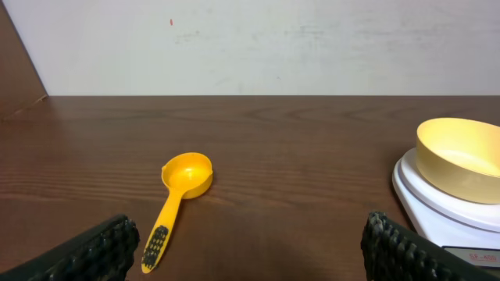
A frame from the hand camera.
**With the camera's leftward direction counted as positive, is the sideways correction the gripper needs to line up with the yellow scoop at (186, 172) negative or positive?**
Positive

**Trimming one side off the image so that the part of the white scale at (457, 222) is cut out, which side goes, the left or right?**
Right

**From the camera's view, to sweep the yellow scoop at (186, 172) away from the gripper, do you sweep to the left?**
Yes

